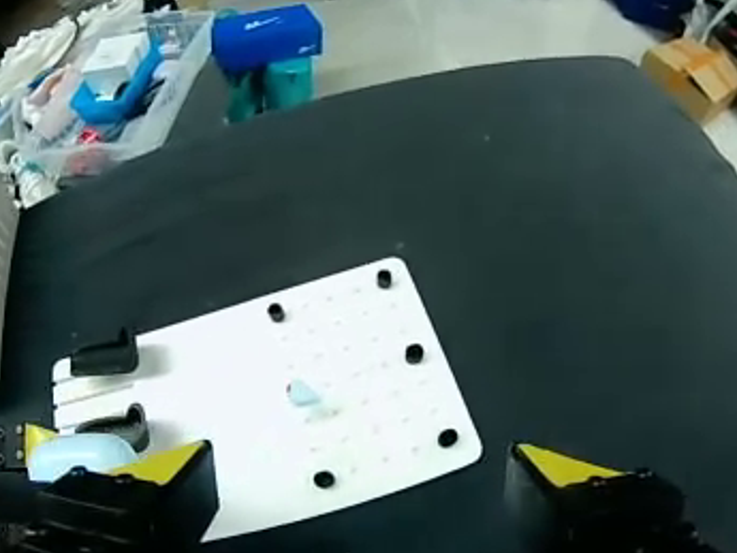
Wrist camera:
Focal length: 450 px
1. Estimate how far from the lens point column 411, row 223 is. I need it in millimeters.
366 millimeters
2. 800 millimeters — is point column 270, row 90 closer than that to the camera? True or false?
False
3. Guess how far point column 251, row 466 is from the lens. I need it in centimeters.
26.5 centimeters
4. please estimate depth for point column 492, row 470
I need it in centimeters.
26.5 centimeters
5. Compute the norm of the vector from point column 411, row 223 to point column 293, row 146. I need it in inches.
5.7 inches
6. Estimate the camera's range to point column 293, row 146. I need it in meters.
0.419 meters
